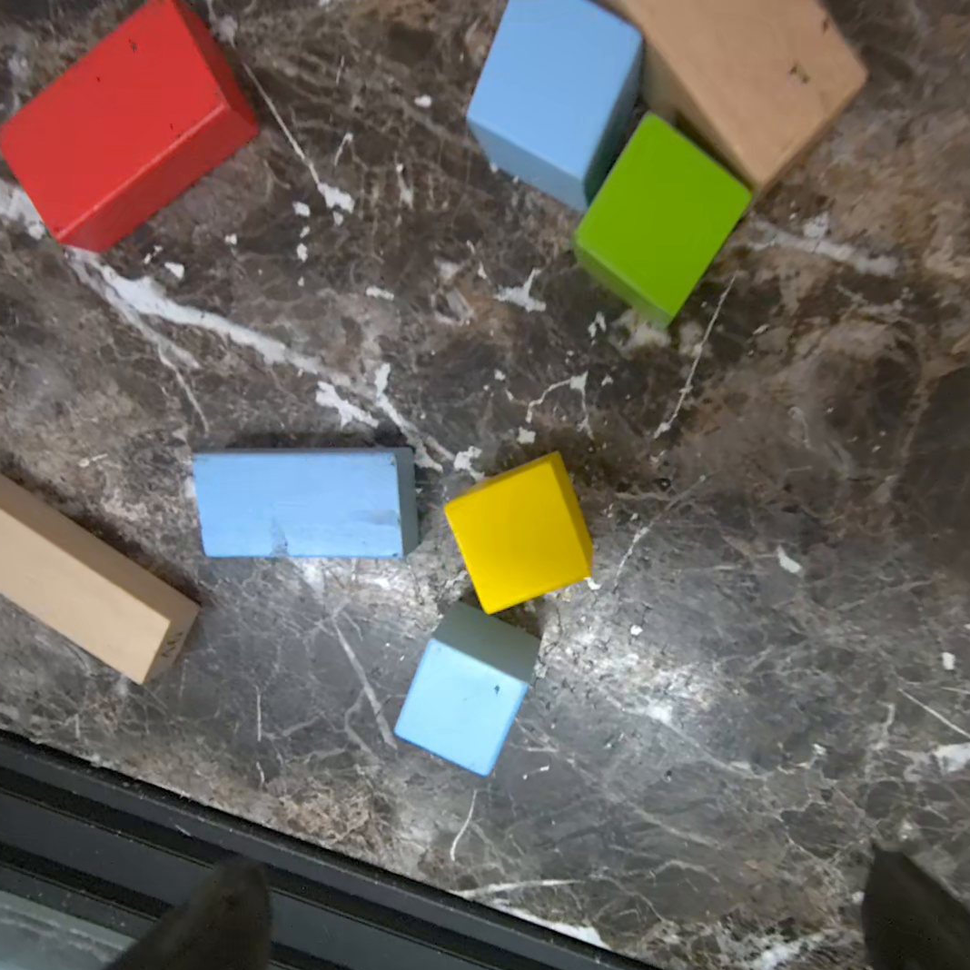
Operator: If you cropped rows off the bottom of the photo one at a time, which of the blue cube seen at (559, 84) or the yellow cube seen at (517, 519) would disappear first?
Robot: the yellow cube
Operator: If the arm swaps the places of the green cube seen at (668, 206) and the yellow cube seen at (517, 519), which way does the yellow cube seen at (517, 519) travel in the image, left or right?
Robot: right
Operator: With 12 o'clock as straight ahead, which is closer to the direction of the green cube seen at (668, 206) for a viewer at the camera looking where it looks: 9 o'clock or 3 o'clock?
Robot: 3 o'clock
